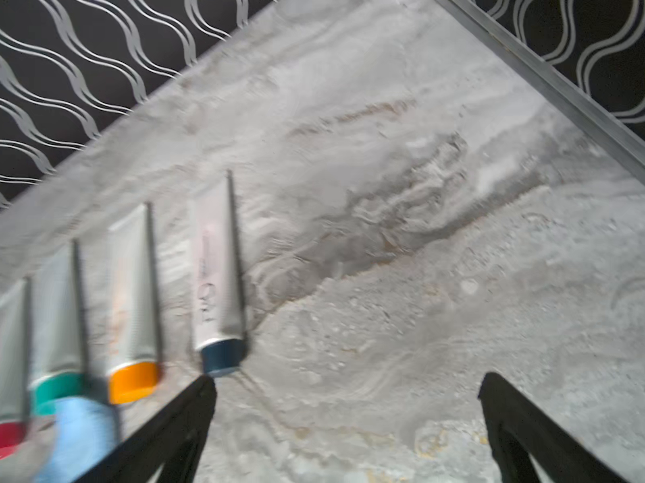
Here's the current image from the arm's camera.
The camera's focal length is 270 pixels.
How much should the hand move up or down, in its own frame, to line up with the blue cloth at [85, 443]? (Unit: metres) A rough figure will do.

The TCP, moving up or down in gripper coordinates to center on the blue cloth at [85, 443], needs to go 0.16 m down.

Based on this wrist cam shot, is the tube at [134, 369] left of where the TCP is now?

yes

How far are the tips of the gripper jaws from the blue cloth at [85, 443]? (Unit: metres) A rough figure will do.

The blue cloth at [85, 443] is located 0.29 m from the end effector's fingertips.

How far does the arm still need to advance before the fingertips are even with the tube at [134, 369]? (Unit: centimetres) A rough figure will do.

The tube at [134, 369] lies ahead of the gripper tips, along the gripper axis, by 8 cm.

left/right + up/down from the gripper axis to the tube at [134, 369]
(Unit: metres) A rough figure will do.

To center the tube at [134, 369] on the tool axis, the gripper moves 0.18 m left and 0.10 m down.

